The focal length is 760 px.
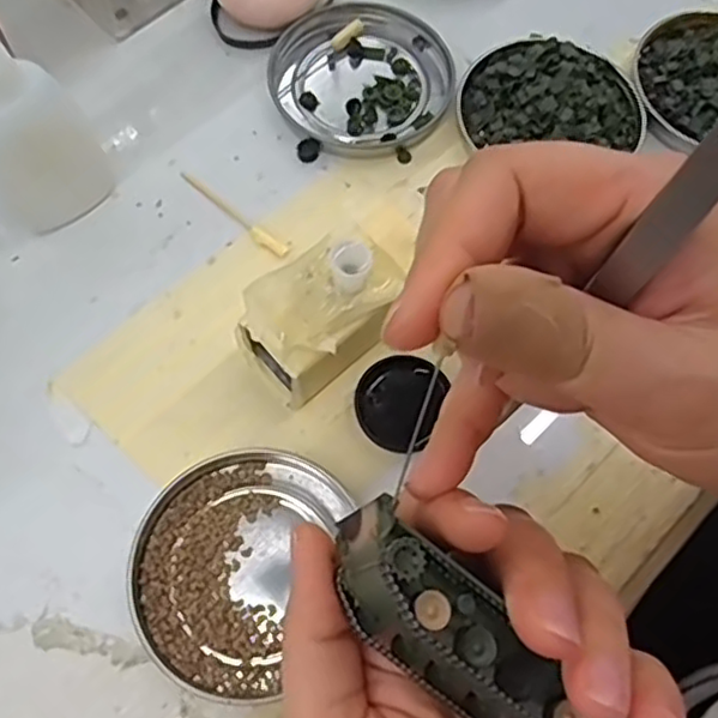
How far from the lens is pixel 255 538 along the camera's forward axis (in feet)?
0.869

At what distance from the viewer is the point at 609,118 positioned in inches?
12.77

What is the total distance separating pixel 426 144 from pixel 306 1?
86mm

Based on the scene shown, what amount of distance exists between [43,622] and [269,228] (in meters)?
0.166

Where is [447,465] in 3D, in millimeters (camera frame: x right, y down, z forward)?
(21, 25, 180)

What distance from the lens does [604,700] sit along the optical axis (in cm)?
15.5

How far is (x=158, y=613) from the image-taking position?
251mm

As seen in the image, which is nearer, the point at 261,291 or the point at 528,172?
the point at 528,172

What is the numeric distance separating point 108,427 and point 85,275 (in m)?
0.065

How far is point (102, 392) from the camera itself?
283 mm

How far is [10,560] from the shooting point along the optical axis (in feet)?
0.850

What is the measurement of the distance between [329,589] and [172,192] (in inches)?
7.42

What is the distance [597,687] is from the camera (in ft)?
0.512

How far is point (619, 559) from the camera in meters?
0.266

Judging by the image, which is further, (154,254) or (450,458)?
(154,254)

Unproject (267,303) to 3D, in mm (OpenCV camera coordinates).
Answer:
(-31, -19, 255)

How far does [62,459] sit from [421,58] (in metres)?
0.232

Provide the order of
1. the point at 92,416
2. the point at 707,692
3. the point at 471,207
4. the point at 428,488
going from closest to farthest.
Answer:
the point at 471,207 < the point at 428,488 < the point at 92,416 < the point at 707,692

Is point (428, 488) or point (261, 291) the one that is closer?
point (428, 488)

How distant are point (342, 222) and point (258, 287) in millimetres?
44

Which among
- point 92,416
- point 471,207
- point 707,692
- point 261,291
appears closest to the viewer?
point 471,207

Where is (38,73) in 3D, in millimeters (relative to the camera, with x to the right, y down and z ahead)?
(-110, -98, 260)

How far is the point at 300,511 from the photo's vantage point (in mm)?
268
